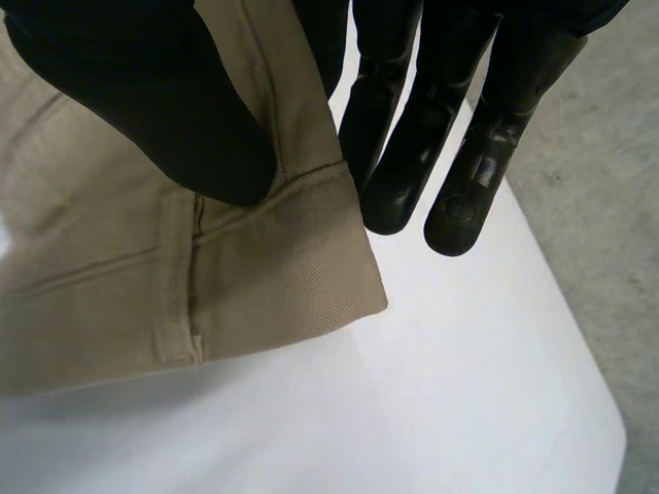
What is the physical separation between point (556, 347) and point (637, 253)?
0.199 m

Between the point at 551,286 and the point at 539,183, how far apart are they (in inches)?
7.11

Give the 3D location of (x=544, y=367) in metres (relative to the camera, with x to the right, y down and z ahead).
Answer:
(0.305, 0.174, 0.563)

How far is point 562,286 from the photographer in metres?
0.713

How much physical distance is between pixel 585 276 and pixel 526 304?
6.33 inches

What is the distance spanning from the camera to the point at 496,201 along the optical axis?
682 mm

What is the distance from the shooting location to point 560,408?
21.46 inches

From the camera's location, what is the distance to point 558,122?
674mm

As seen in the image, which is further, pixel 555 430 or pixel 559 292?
pixel 559 292

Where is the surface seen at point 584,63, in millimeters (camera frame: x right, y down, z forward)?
(410, -286, 637)

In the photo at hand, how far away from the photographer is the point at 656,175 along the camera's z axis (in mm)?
601

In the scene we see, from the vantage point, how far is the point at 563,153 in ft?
2.221

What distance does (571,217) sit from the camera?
685 mm

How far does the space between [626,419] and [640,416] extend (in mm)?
22

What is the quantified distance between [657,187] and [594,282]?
0.569 feet

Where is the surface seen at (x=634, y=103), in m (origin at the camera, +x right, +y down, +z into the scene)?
(0.464, -0.211, 0.603)

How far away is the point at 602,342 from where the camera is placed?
68.5cm

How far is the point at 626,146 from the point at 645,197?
0.082 m

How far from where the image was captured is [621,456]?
24.82 inches

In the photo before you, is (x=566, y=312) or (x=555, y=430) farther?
(x=566, y=312)
